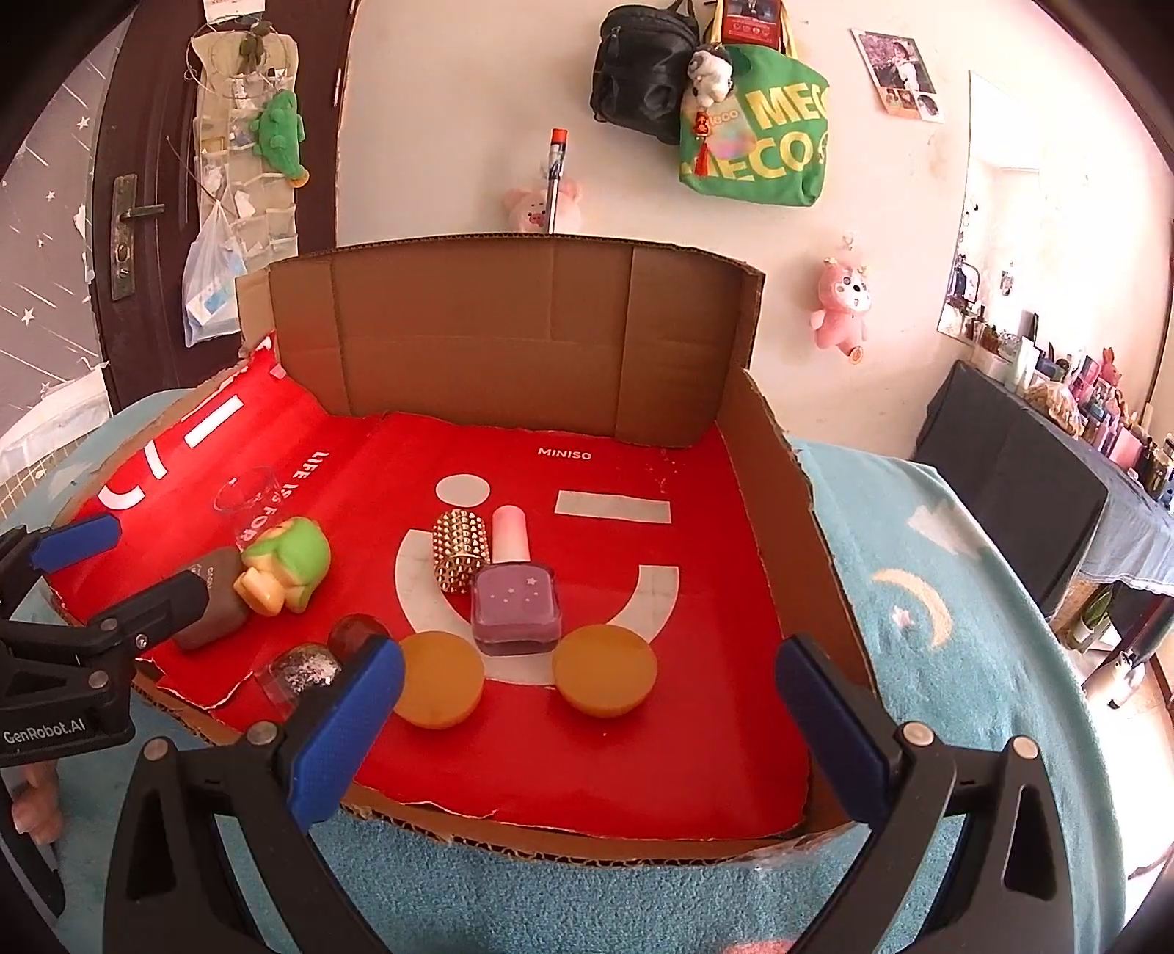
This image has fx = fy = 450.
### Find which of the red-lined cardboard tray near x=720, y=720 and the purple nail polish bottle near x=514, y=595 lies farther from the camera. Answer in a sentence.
Checking the red-lined cardboard tray near x=720, y=720 against the purple nail polish bottle near x=514, y=595, the farther from the camera turns out to be the purple nail polish bottle.

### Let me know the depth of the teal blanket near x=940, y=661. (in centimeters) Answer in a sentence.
The teal blanket near x=940, y=661 lies at roughly 17.5 centimeters from the camera.

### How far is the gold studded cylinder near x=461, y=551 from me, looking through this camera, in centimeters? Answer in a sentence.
The camera is separated from the gold studded cylinder near x=461, y=551 by 18.6 centimeters.

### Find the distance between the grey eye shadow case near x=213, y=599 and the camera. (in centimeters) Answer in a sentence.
The camera is separated from the grey eye shadow case near x=213, y=599 by 14.5 centimeters.

